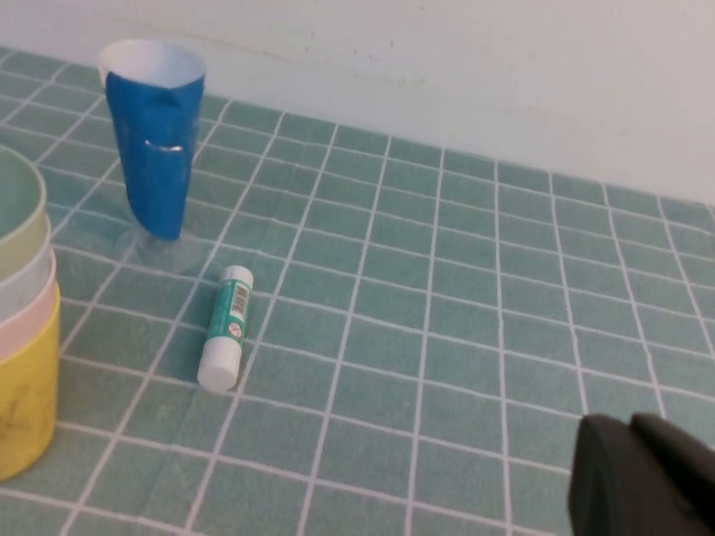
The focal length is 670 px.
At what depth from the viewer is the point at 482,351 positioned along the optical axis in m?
0.424

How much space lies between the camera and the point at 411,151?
1.998ft

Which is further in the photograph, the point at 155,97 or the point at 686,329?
the point at 686,329

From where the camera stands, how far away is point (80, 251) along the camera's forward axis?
429mm

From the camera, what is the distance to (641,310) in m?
0.486

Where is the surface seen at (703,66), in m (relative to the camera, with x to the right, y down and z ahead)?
(0.285, -0.170, 0.548)

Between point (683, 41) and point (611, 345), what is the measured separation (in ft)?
0.867

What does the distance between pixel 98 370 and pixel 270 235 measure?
162mm

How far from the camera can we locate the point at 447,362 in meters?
0.411

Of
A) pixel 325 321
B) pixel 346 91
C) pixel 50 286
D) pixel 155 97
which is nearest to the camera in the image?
pixel 50 286

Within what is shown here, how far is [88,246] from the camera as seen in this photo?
1.424ft

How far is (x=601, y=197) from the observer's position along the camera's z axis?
60.3cm

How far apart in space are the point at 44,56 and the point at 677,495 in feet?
2.180

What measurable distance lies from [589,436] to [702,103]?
1.817 ft

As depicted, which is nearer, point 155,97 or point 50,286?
point 50,286

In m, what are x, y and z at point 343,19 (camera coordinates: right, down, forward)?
(-0.005, -0.217, 0.570)

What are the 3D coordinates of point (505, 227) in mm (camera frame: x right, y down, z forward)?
(125, -40, 540)

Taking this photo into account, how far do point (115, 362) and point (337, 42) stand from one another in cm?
34.9

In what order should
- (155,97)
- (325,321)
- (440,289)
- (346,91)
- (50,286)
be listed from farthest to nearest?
(346,91), (440,289), (325,321), (155,97), (50,286)

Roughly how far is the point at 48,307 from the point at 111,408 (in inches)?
3.82

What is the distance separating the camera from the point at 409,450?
356 mm

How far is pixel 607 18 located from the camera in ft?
1.760

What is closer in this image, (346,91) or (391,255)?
(391,255)
